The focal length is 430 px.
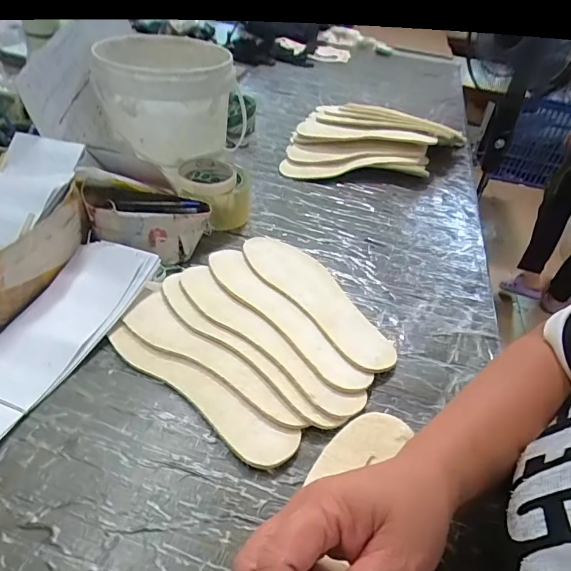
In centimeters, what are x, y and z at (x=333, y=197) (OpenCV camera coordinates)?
(8.4, -15.5, 74.8)

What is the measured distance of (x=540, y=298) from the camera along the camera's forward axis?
173.8 cm

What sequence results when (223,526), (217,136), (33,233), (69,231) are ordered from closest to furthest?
(223,526) < (33,233) < (69,231) < (217,136)

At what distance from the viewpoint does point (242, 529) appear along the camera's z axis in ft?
1.09

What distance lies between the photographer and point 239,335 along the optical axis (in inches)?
18.13

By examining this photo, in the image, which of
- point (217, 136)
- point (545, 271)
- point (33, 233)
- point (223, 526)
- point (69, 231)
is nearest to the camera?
point (223, 526)

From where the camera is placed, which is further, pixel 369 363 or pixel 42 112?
pixel 42 112

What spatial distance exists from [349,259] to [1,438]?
45.3cm

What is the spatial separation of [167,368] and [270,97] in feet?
2.74

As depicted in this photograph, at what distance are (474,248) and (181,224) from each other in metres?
0.44

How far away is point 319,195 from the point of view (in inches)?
29.66

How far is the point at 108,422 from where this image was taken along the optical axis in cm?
39.1

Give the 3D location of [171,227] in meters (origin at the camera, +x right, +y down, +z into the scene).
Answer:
(-0.147, -0.075, 0.547)

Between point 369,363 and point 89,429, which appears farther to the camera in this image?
point 369,363

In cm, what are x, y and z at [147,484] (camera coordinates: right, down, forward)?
(-11.4, 16.4, 35.1)

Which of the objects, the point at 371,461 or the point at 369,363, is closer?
the point at 371,461

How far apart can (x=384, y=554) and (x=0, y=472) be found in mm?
316

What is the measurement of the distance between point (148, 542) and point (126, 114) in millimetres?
535

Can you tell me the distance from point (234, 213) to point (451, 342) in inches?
13.97

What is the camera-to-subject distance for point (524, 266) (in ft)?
5.67

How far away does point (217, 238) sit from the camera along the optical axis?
0.62m

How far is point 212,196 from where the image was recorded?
23.81 inches

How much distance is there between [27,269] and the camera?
1.494 ft
